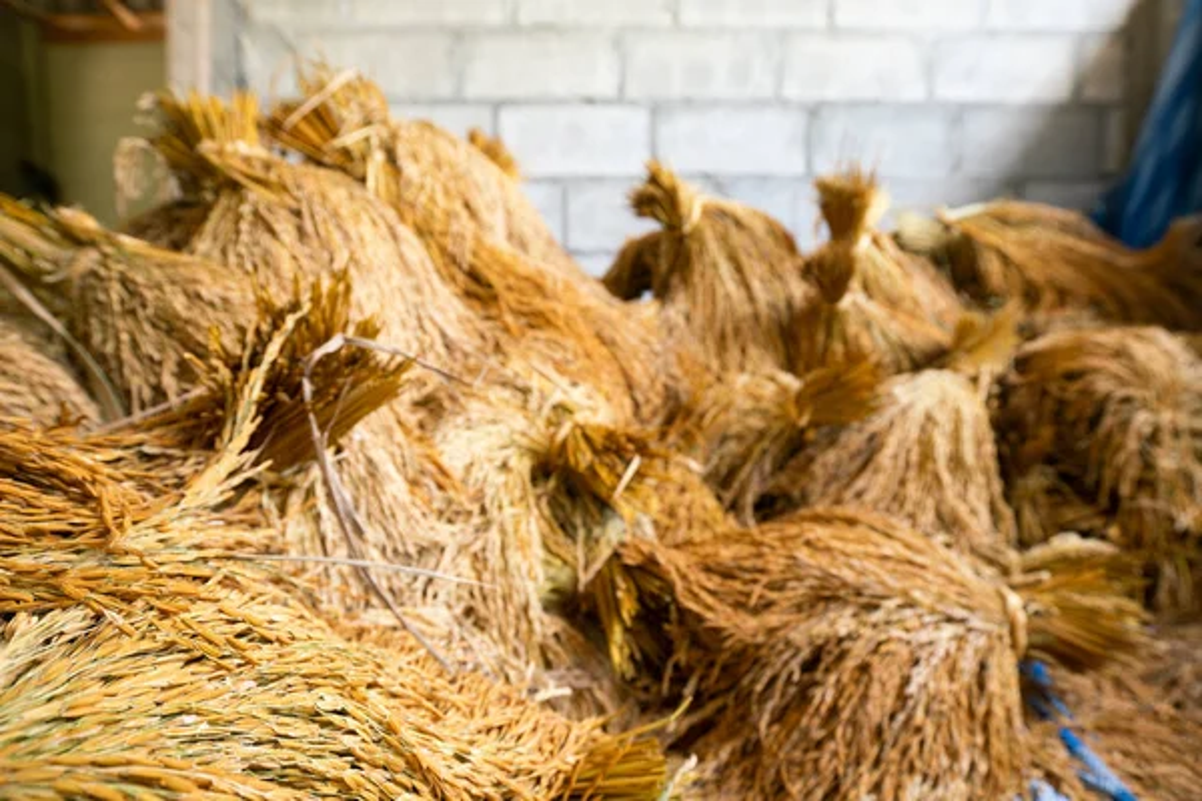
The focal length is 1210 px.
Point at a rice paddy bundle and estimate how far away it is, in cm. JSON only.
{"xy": [481, 241], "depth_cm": 170.9}
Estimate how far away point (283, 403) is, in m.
1.250
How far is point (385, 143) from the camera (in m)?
1.714
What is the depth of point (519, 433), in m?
1.521
